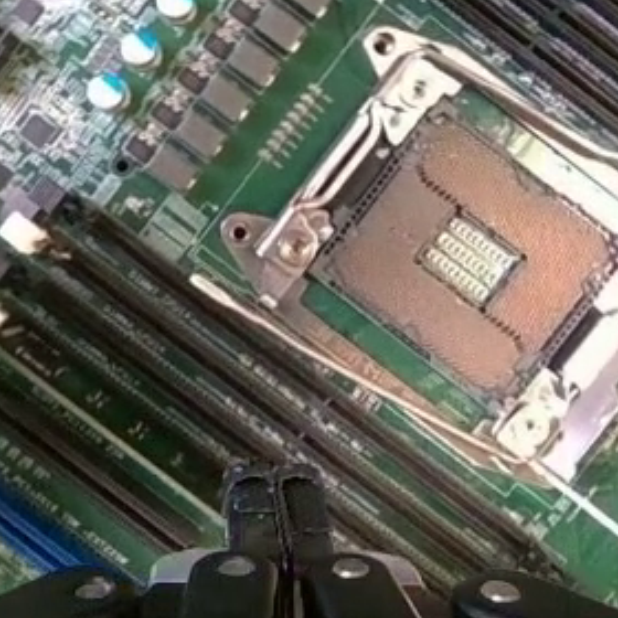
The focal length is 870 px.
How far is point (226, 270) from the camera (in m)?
0.209
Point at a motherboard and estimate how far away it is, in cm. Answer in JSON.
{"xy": [261, 140], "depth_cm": 20.8}
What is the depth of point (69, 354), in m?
0.205
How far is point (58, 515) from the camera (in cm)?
21.3
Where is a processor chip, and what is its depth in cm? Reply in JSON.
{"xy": [462, 250], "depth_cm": 20.7}
